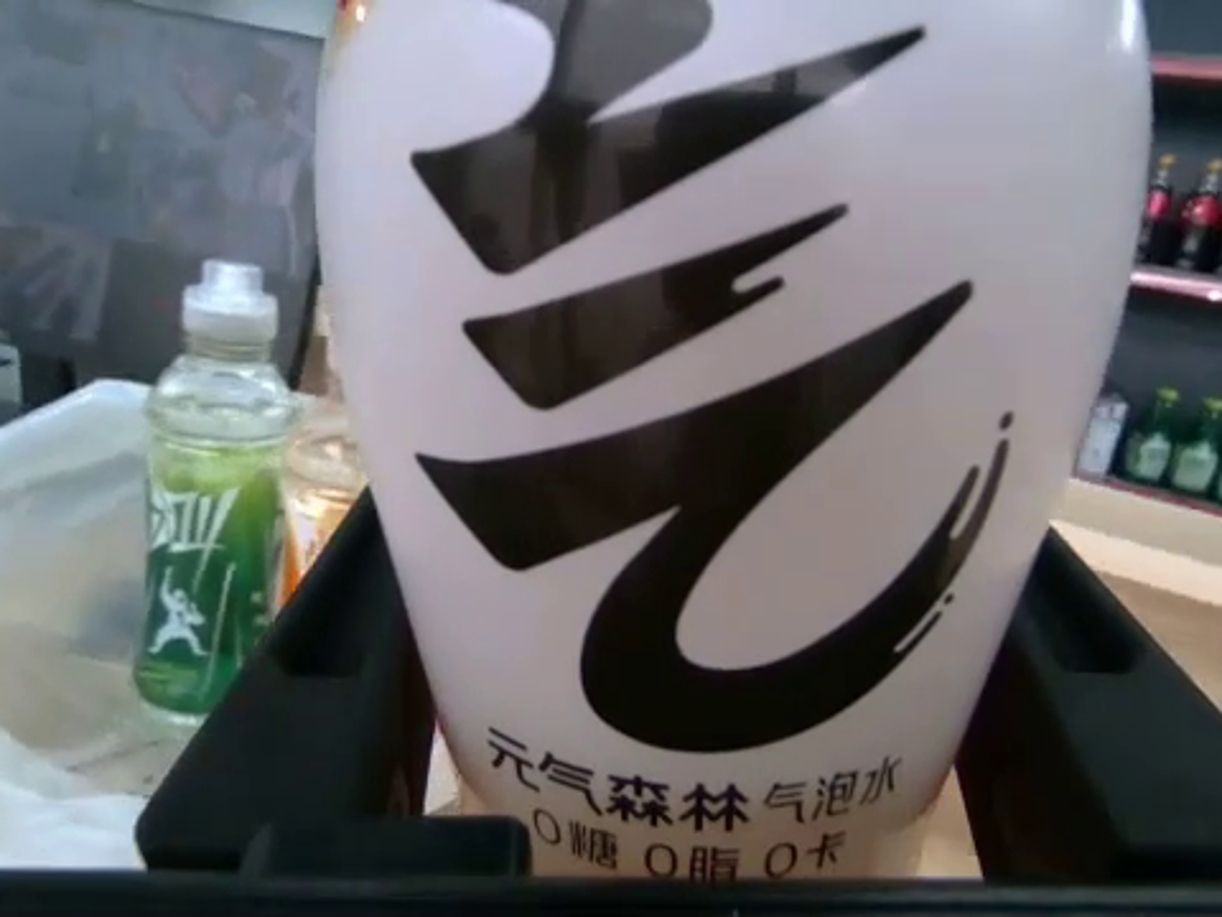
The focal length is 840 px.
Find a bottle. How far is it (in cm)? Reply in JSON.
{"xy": [222, 408], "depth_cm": 38.7}
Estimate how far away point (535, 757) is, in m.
0.079
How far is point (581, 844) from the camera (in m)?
0.083
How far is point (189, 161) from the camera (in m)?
0.674
